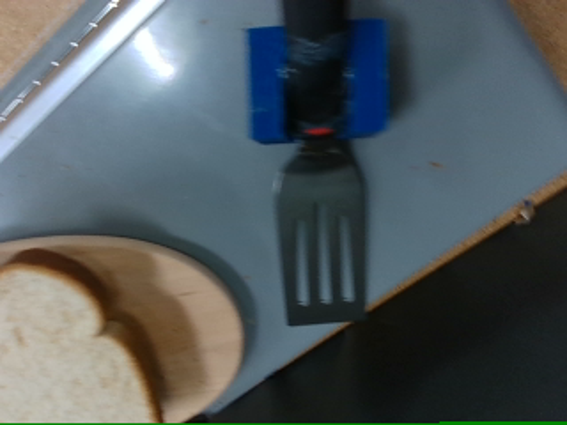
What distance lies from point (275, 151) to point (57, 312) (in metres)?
0.114

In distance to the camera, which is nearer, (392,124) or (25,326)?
(25,326)

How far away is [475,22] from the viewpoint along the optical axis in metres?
0.230

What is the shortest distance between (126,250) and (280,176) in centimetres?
7.9

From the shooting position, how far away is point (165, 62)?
0.237m

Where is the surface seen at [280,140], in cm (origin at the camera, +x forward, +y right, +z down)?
(20.5, -0.4, -2.6)

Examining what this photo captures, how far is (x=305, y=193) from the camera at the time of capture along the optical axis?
0.253m

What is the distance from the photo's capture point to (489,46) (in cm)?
23.4

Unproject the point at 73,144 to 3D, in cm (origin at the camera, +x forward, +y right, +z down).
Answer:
(25.1, -10.1, -3.0)

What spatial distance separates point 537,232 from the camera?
48.1 cm

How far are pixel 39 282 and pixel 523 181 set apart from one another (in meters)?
0.215

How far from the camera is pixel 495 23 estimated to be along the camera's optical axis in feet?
0.758

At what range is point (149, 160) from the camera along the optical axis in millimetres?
253

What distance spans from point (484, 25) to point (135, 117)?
0.157 meters

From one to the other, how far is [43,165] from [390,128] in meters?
0.162

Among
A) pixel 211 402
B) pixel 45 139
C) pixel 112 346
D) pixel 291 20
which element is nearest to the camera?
pixel 291 20

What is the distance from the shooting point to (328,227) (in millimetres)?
262

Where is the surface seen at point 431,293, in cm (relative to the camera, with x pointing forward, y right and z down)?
(50.4, 12.9, 7.7)

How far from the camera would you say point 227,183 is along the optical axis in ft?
0.841

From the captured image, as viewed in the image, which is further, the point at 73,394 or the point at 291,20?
the point at 73,394

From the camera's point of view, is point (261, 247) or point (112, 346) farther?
point (261, 247)

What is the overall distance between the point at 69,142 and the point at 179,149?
0.050 metres

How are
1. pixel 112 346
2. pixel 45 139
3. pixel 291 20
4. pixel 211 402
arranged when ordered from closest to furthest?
pixel 291 20, pixel 112 346, pixel 45 139, pixel 211 402
